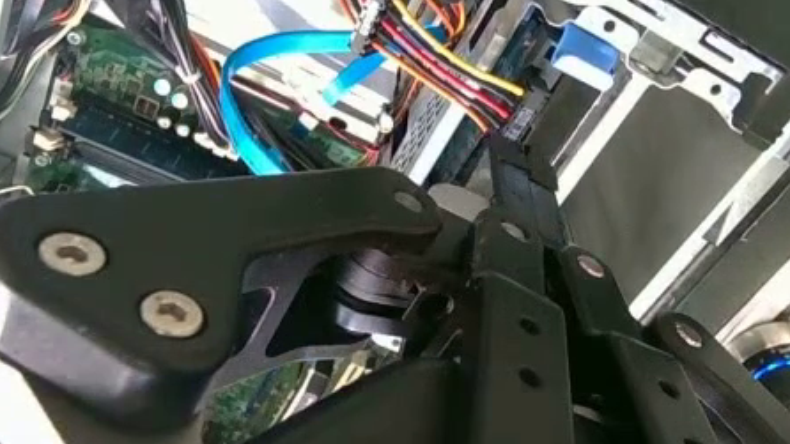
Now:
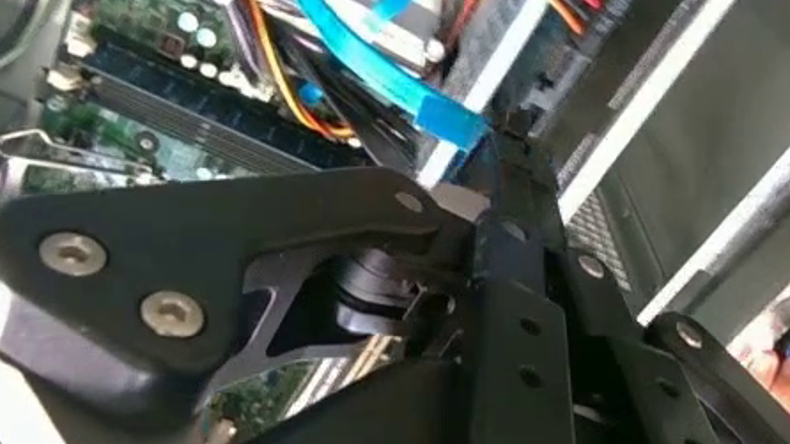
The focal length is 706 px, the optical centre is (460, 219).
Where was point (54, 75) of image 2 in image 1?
[38, 136]
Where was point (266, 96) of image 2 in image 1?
[235, 156]
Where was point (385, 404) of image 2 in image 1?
on the gripper
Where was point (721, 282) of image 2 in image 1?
hidden
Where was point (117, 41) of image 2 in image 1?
[98, 104]
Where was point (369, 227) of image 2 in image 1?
on the gripper
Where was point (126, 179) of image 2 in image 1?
hidden
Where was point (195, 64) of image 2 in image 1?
[170, 125]
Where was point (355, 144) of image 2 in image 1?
hidden
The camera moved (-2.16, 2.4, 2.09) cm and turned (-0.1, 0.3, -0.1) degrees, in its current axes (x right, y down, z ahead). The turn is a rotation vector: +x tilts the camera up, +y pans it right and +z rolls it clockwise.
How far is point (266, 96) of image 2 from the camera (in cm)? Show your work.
Same point in image 1: (235, 156)
Lens distortion: small
Corrected for the turn = (235, 156) rotated by (0.1, -0.3, 0.1) degrees = (231, 154)
Shift in y = 154 − 96 = 58 px
Pixels from centre = 154 − 219 = -65 px
Depth = (focal length × move down − pixels from centre × move ahead) / shift = (706 × 2.4 − (-65) × 2.09) / 58 = (1694.4 − (-135.85)) / 58 = 1830.25 / 58 = 31.6 cm
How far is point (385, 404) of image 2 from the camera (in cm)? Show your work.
Same point in image 1: it moves with the camera, so can't triangulate
Depth ≈ 7.8 cm
